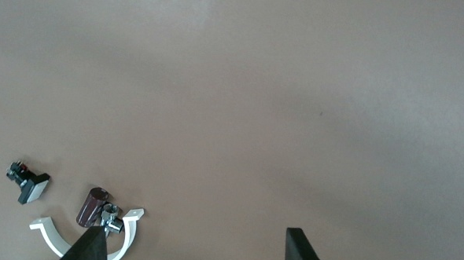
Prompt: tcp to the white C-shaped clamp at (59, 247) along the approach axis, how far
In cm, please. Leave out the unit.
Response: 33.2

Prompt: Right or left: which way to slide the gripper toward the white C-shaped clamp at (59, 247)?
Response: left

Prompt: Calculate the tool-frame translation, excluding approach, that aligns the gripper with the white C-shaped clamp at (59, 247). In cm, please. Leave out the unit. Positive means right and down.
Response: (-25.3, 16.7)

